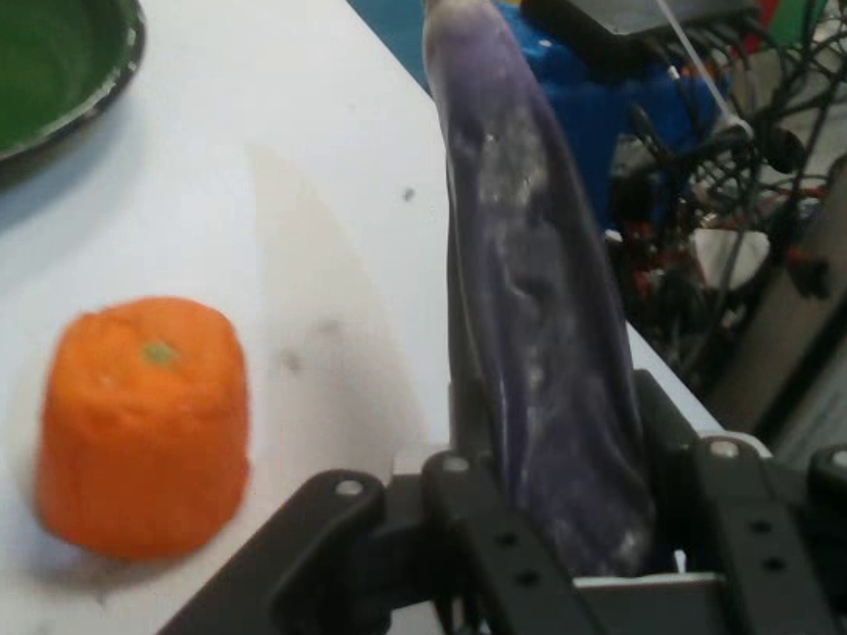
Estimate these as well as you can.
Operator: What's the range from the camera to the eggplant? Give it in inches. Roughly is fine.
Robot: Roughly 7 inches.
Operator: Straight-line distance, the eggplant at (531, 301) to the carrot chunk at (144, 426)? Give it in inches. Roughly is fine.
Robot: Roughly 4 inches.
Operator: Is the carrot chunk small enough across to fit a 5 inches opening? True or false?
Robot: True.
